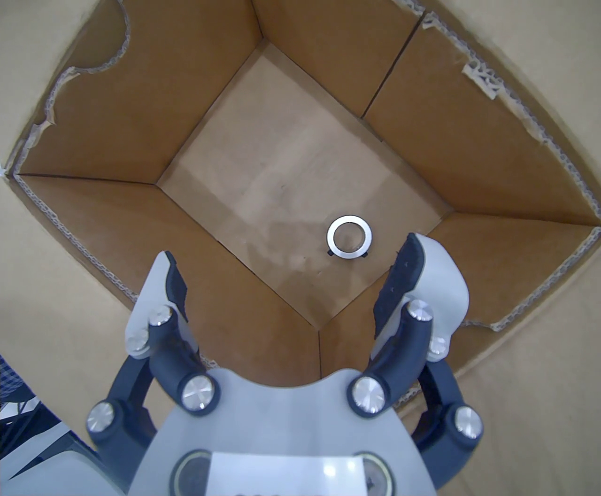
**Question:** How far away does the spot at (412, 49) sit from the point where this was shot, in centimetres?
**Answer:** 12.1 centimetres

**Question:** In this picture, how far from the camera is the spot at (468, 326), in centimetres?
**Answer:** 13.6 centimetres

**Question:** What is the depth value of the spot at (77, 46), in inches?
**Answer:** 4.7 inches

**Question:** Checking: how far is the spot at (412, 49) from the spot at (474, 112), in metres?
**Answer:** 0.052 metres

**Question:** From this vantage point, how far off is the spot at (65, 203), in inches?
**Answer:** 6.1 inches

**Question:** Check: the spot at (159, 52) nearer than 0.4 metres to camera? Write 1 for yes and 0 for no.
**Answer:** 1

